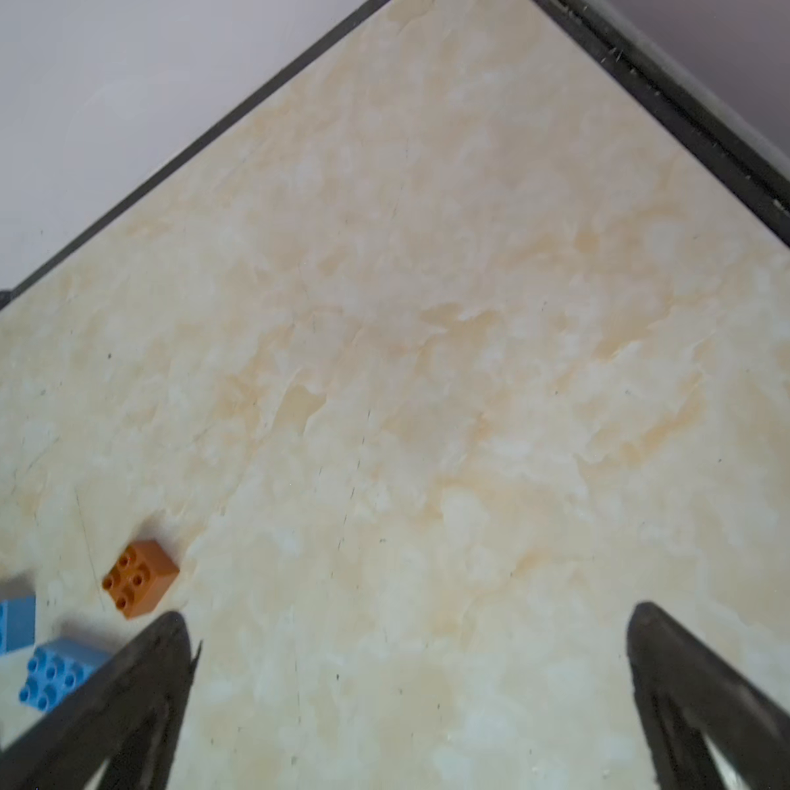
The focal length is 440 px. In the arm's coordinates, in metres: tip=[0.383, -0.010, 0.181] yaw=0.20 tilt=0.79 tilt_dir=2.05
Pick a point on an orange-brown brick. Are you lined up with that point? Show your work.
Orange-brown brick: at (138, 580)
Spot straight below the gripper: (488, 564)
Gap right in the picture ≈ -0.218 m
Gap up in the picture ≈ -0.014 m
Picture right, in the arm's axes = (cos(yaw), sin(yaw)) = (cos(0.20), sin(0.20)) = (0.980, 0.199)
Picture up, in the arm's axes = (-sin(yaw), cos(yaw)) = (-0.199, 0.980)
Move = gap right · picture right + gap up · picture up = -0.218 · (0.980, 0.199) + (-0.014) · (-0.199, 0.980) = (-0.211, -0.057) m
Target = tip + move = (0.383, -0.010) + (-0.211, -0.057) = (0.172, -0.067) m
Length of the move = √((-0.211)² + (-0.057)²) = 0.219 m
Lined up (within 0.02 m)? 0.219 ≥ 0.02, so no
